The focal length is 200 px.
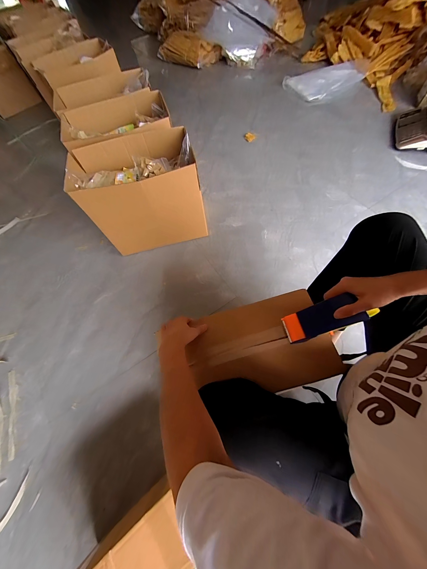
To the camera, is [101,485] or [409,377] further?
[101,485]

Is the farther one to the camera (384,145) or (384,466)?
(384,145)

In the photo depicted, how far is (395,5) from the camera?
1.227m

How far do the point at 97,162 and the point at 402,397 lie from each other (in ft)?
3.262

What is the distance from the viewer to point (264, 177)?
41.98 inches

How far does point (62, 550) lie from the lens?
0.521 metres

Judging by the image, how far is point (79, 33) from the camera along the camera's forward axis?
1139 mm

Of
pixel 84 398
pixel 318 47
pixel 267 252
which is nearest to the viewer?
pixel 84 398

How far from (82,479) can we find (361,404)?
78.5 centimetres

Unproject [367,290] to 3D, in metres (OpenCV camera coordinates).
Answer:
(0.272, 0.011, 0.353)

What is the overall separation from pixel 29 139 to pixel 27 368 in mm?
1825

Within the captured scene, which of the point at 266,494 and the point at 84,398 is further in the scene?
the point at 84,398

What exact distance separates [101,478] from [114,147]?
107.3cm

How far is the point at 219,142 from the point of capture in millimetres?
1192

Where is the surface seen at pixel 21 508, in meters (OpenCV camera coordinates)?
(-0.531, 0.620, 0.551)

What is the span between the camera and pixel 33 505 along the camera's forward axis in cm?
55.4

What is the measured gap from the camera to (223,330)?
492 mm

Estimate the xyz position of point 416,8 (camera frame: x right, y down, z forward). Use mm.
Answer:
(1225, -1667, 1202)

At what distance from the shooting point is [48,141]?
1631 mm

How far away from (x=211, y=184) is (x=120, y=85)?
0.582m

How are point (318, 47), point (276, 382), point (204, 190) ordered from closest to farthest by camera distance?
point (276, 382) < point (204, 190) < point (318, 47)

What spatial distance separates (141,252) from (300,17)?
2.308 m

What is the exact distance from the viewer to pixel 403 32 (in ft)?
4.247
